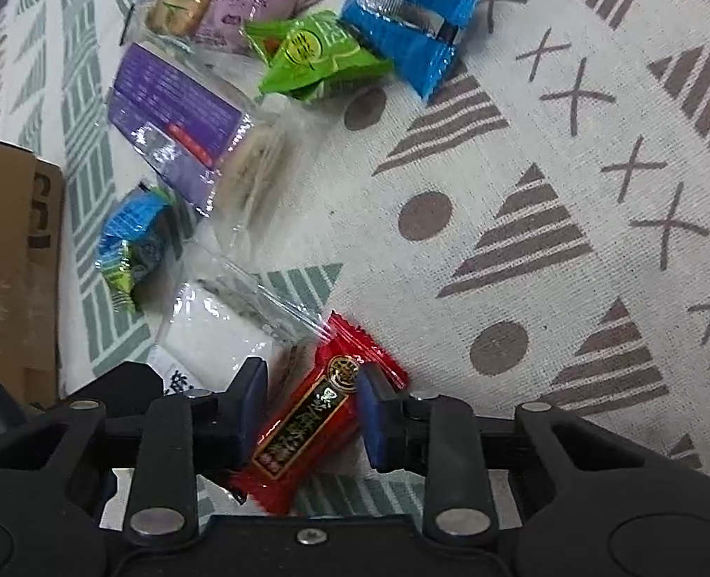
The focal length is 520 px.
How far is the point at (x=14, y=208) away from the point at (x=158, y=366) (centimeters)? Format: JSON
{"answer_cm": 15.3}
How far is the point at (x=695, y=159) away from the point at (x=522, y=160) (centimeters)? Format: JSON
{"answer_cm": 5.3}
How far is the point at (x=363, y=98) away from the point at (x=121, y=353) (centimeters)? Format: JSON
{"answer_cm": 16.3}
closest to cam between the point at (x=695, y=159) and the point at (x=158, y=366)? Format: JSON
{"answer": "point at (x=695, y=159)"}
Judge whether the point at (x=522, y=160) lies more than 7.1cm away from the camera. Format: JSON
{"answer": true}
